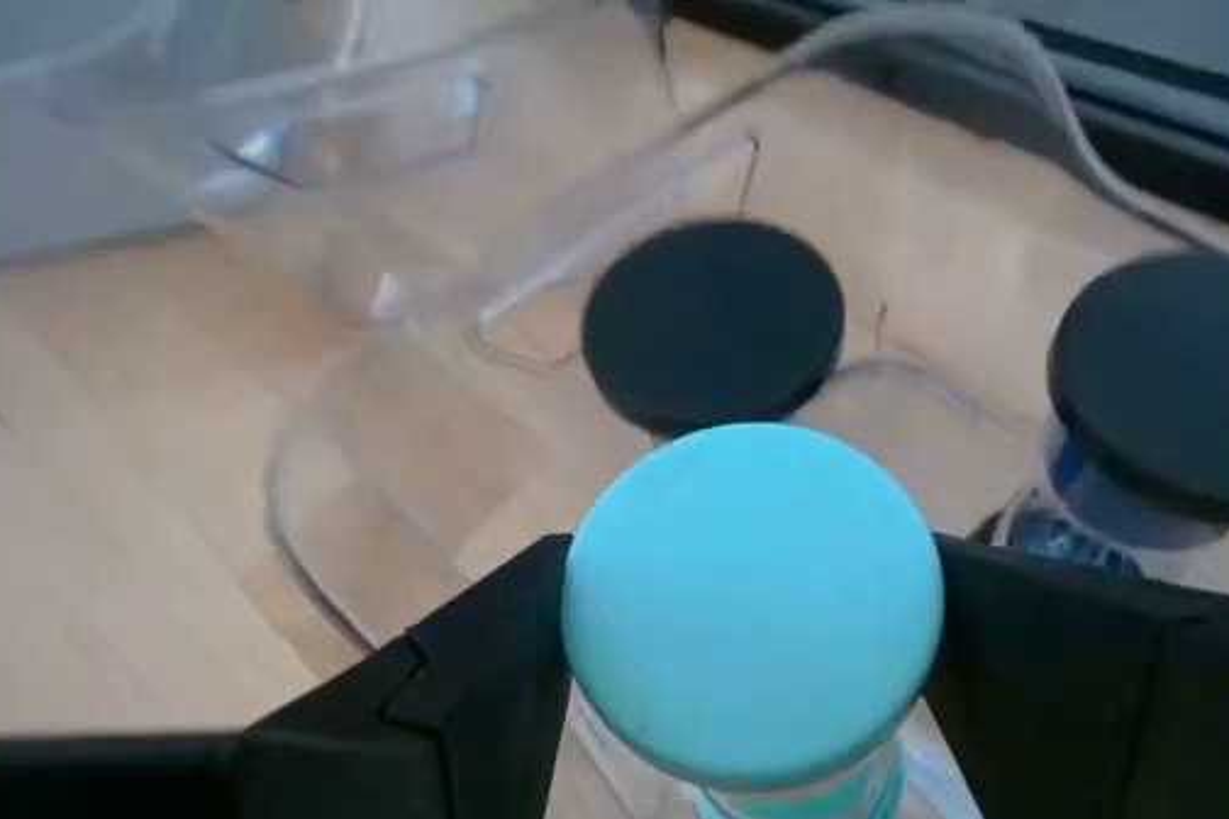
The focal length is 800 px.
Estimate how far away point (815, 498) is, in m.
0.094
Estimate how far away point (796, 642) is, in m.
0.084
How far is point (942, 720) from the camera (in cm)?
9.5
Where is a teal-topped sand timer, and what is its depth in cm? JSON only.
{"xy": [752, 613], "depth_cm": 8.6}
